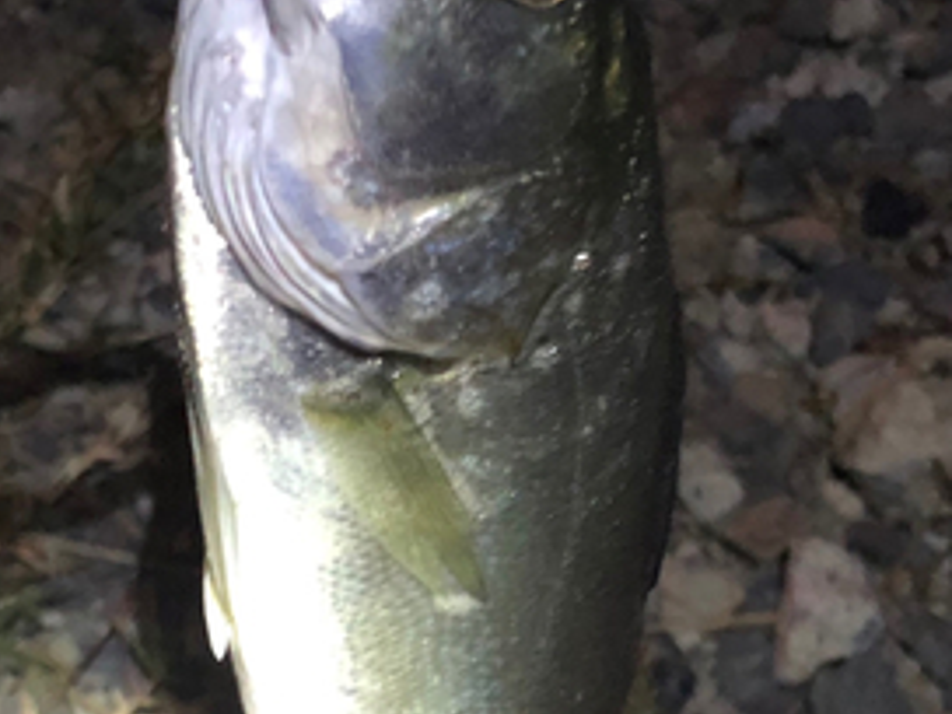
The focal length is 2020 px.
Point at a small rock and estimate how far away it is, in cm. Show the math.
Position in the image: (824, 610)
Endpoints: (803, 680), (838, 547)
Size in pixels = √((838 − 803)² + (680 − 547)²) = 138 px
True size ≈ 3.0 cm
Depth = focal length × true size ÷ size in pixels = 2020 × 3.0 ÷ 138 = 43.9 cm
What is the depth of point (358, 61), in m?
0.249
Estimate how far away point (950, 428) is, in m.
0.459
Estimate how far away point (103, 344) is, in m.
0.461
